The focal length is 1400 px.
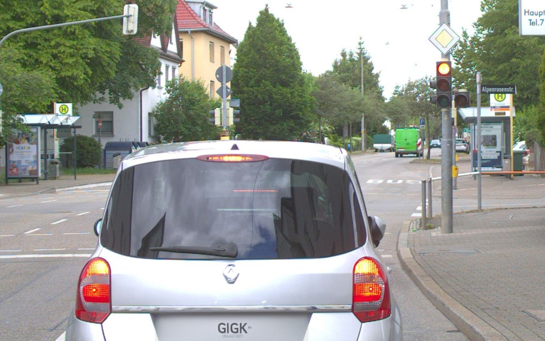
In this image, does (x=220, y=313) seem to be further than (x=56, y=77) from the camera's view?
No

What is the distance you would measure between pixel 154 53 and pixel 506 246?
174 feet

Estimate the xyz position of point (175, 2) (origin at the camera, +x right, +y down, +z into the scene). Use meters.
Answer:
(-5.02, -8.60, 72.23)

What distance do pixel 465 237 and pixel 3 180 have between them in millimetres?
34923

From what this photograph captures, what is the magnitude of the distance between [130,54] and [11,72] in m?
15.1

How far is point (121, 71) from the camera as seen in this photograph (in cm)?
6879

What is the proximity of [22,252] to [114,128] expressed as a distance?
5548cm

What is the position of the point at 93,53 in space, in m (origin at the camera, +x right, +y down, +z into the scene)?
(-8.27, -5.40, 64.91)

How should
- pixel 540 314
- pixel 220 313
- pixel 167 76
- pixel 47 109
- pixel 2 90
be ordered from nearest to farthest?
pixel 220 313
pixel 540 314
pixel 2 90
pixel 47 109
pixel 167 76

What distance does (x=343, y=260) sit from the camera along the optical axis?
657cm

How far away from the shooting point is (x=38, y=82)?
54.3 meters

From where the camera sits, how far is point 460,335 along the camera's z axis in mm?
11626

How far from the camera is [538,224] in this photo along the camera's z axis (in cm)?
2499

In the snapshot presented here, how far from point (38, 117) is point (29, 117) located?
354mm

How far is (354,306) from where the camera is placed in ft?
21.4

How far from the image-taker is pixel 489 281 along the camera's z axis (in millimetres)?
15252

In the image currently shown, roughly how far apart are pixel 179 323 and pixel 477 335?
5.33 m

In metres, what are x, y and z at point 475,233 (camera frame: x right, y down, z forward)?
(3.50, 1.08, 24.02)

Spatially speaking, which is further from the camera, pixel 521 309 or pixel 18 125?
pixel 18 125

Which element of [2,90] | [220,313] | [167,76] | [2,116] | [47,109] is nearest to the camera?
[220,313]

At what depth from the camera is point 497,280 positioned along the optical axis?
15.2 meters

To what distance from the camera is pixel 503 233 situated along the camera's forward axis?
23.7 meters

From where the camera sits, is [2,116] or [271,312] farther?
[2,116]
